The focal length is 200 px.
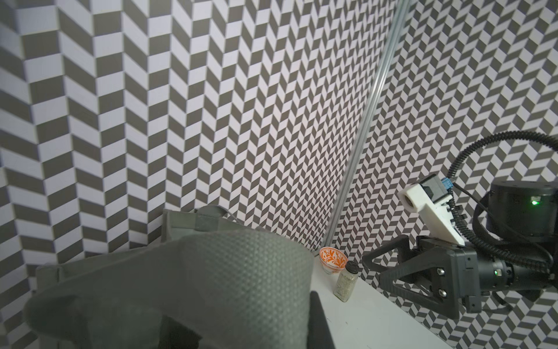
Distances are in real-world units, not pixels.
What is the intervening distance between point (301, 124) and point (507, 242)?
1.369 feet

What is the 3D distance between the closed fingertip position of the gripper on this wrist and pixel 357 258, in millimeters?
781

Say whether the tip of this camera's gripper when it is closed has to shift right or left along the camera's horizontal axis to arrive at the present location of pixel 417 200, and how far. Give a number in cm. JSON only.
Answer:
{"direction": "right", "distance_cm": 15.6}

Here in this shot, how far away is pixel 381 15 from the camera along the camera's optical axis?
0.58 metres

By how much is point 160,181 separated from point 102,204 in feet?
0.25

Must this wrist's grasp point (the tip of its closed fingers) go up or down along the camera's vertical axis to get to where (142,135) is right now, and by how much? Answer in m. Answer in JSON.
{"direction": "up", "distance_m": 0.117}

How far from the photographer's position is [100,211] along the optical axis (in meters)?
0.28

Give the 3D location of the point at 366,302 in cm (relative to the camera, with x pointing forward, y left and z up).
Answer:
(65.5, -24.6, -36.8)

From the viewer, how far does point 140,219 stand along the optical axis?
1.038 feet

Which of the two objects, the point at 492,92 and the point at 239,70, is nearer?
the point at 239,70

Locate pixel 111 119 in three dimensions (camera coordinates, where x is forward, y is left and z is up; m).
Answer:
(0.251, 0.234, 0.079)

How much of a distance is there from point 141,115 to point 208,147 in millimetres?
106

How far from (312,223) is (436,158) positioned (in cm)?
44.3

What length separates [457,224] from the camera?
0.24 m

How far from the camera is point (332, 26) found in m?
0.46

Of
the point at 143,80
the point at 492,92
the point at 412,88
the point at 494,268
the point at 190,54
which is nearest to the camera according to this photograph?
the point at 494,268

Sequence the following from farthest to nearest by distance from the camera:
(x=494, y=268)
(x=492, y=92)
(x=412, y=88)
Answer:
(x=412, y=88)
(x=492, y=92)
(x=494, y=268)

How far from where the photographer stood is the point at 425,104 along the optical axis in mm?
606

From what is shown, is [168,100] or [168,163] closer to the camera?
[168,100]

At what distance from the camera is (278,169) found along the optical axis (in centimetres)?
50.6

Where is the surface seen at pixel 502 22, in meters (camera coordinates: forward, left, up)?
(0.491, -0.525, 0.386)

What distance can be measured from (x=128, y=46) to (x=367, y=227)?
77.5cm

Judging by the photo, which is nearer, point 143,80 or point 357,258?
point 143,80

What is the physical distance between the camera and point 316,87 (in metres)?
0.50

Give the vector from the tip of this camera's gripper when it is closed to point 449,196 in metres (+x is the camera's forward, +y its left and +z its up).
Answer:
(0.146, -0.192, 0.038)

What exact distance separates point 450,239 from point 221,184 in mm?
380

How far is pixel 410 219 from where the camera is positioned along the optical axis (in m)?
0.66
